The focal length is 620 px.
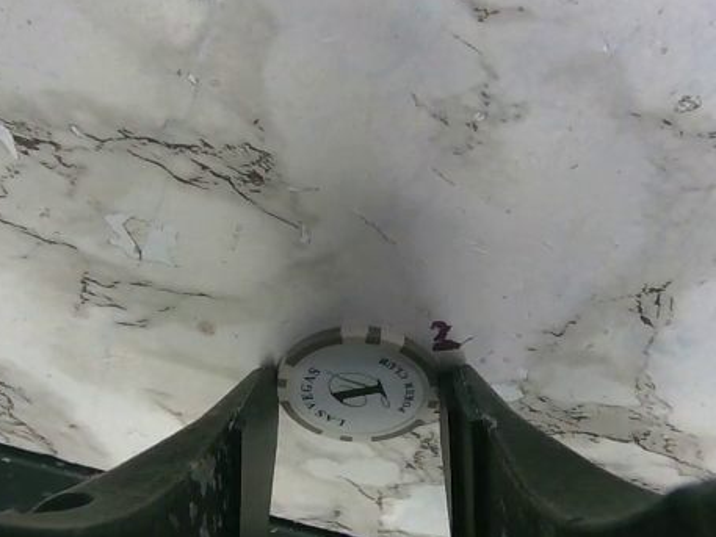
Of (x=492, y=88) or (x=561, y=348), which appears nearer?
(x=492, y=88)

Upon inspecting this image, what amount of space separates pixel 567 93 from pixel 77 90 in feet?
0.271

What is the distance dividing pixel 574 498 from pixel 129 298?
10.3cm

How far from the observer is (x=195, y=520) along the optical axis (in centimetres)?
7.5

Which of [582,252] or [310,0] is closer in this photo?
[310,0]

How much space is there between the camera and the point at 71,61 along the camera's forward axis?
10.4 centimetres

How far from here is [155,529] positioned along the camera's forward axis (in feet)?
0.206

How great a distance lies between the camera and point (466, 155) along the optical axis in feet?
0.364

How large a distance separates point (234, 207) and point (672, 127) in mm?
81

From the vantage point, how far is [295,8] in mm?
97

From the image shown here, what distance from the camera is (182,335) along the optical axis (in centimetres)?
14.3

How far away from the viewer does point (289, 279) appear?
0.131 metres

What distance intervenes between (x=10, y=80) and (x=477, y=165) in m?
0.081

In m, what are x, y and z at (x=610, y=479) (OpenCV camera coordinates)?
(0.032, 0.027, 0.075)

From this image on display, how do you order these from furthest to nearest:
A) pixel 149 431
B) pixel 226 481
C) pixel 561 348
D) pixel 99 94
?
1. pixel 149 431
2. pixel 561 348
3. pixel 99 94
4. pixel 226 481

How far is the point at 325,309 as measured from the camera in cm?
13.6

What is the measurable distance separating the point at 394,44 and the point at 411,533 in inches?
6.18

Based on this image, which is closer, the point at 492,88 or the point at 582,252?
the point at 492,88

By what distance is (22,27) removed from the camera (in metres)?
0.101

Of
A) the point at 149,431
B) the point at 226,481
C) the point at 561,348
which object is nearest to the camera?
the point at 226,481

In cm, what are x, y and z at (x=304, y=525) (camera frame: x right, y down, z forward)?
(-1.7, 8.4, 19.8)

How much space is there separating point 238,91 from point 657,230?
0.273 feet

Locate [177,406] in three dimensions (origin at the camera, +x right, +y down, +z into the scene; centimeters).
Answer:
(-4.6, 3.6, 15.9)
